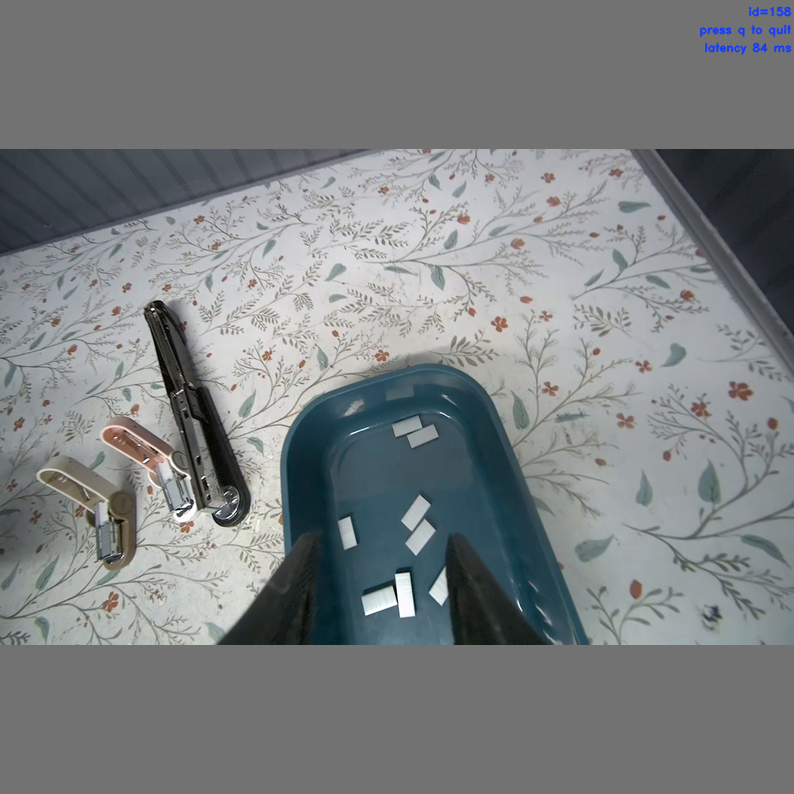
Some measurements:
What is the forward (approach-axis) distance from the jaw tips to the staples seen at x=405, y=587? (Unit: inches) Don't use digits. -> three inches
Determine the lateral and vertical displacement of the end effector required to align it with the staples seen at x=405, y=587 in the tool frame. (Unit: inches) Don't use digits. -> one inch to the right, six inches down
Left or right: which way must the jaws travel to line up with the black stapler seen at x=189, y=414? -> left
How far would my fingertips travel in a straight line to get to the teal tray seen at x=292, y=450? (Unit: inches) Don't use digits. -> six inches
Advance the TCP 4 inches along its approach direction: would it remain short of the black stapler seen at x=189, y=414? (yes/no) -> yes
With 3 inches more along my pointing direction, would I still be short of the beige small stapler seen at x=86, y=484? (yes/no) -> yes
